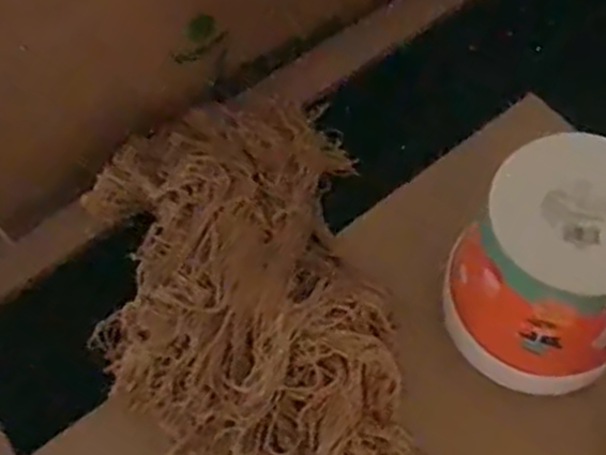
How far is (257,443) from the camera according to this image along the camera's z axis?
24.18 inches

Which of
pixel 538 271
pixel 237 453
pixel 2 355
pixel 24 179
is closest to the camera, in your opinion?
pixel 538 271

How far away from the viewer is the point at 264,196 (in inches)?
27.36

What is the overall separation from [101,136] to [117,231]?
104mm

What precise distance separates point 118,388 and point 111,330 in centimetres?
5.0

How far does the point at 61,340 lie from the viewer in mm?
800

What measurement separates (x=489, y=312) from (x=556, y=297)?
58 millimetres

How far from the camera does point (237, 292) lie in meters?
0.633

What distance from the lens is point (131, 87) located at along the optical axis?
27.82 inches

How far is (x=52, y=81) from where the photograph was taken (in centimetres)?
64.2

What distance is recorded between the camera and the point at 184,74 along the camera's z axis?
0.738 m

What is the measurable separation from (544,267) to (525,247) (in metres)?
0.018

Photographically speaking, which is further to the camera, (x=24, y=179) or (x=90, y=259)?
(x=90, y=259)

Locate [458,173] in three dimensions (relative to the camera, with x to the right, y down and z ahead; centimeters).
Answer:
(16.0, -5.5, 78.8)

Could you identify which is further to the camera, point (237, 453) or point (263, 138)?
point (263, 138)

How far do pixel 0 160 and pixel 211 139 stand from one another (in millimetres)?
185

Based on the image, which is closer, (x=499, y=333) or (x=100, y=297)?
(x=499, y=333)

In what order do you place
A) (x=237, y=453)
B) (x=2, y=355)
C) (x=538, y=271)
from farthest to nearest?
(x=2, y=355) > (x=237, y=453) > (x=538, y=271)

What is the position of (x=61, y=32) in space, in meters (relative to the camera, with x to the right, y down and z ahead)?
(-0.184, -0.149, 0.609)

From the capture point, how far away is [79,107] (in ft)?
2.222

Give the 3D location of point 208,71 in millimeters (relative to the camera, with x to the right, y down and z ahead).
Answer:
(-91, -150, 757)

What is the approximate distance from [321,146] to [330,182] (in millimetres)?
43

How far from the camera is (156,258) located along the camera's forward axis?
665 mm
